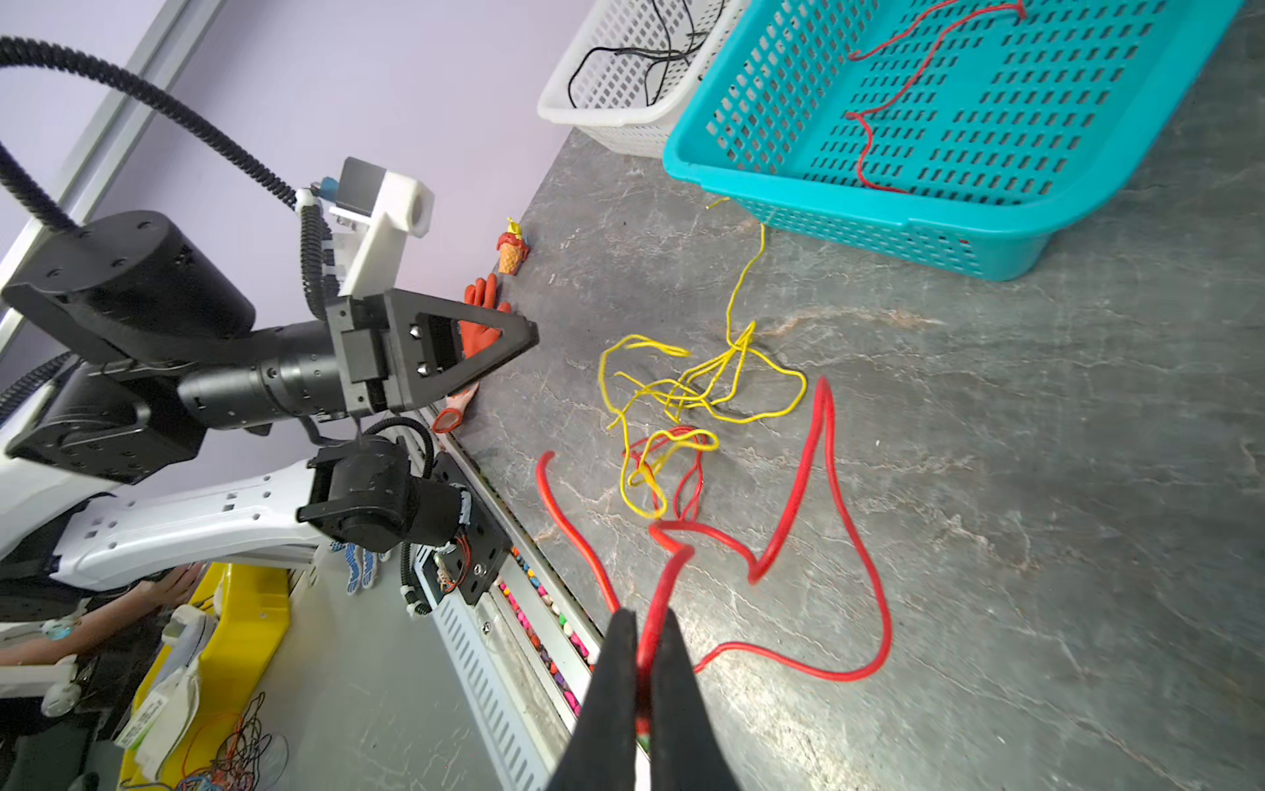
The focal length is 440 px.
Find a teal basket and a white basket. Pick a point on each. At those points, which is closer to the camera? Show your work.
Teal basket: pixel (1034, 113), depth ~ 28.7 cm
White basket: pixel (608, 84), depth ~ 56.1 cm
Comparison: 28.7 < 56.1
Closer to the camera: teal basket
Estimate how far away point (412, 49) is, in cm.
59.3
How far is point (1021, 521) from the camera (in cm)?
22.4
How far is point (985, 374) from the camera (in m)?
0.255
